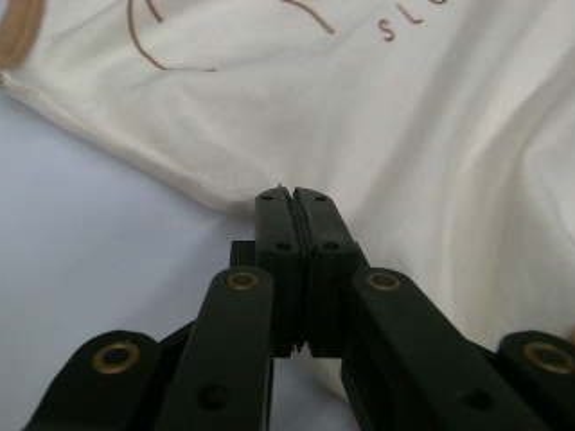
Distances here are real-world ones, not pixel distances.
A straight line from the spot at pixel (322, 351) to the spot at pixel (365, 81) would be 87 mm long.
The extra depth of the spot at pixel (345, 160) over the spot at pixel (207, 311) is 51 mm.
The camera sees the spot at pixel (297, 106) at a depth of 123 mm.
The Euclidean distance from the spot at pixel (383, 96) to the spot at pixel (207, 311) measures 93 mm.
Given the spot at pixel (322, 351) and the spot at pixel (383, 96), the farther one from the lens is the spot at pixel (383, 96).
